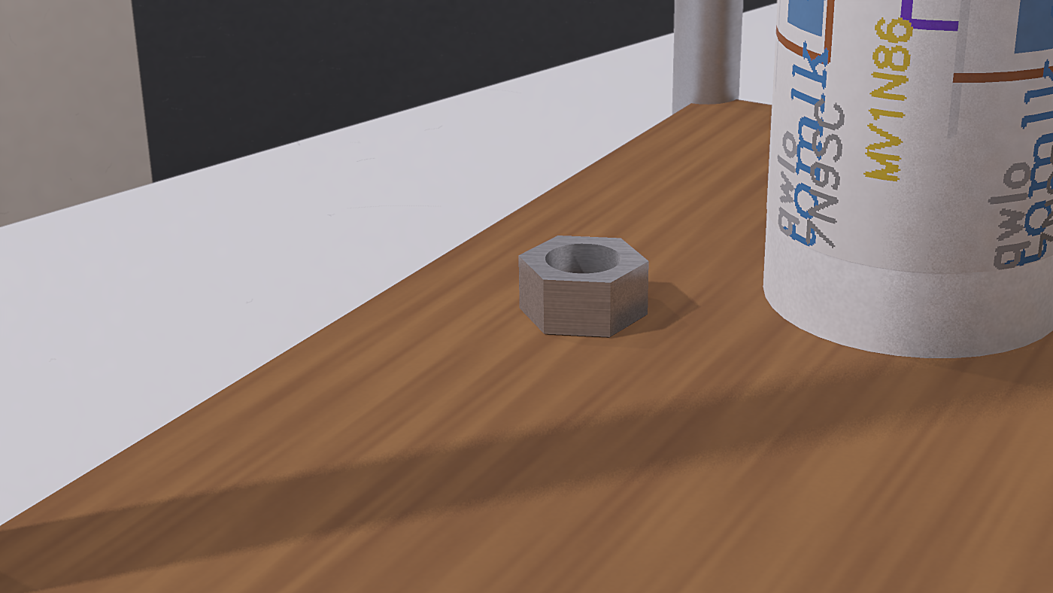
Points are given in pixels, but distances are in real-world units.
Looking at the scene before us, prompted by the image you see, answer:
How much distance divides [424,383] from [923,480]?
7.8 cm

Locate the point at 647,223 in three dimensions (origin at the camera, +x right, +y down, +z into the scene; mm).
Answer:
(24, -14, 314)

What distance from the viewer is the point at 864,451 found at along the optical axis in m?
0.23

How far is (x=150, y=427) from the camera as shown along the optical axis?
0.27 metres

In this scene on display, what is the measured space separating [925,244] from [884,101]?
0.079 ft

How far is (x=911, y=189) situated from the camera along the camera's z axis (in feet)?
0.81

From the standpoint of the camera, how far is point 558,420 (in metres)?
0.24

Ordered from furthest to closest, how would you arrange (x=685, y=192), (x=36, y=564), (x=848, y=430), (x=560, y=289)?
(x=685, y=192), (x=560, y=289), (x=848, y=430), (x=36, y=564)

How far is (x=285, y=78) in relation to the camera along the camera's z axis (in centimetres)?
341.8

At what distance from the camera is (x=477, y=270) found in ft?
0.96

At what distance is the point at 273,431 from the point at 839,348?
3.65 inches

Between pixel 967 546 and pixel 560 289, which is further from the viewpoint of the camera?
pixel 560 289

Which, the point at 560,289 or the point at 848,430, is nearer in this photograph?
the point at 848,430

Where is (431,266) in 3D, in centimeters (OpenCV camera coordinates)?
(-1.8, -0.6, 29.6)

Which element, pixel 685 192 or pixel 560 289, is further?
pixel 685 192

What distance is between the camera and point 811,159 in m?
0.26

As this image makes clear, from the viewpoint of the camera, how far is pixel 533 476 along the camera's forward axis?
8.93 inches

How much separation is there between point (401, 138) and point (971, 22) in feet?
0.66

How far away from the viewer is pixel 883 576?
20.3cm

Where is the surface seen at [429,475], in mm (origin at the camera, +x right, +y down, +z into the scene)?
(-14, 25, 228)

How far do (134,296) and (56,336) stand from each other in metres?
0.02

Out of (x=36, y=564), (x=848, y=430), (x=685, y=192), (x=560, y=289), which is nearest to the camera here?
(x=36, y=564)

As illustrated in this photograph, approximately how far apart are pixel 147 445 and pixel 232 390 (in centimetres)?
2.0
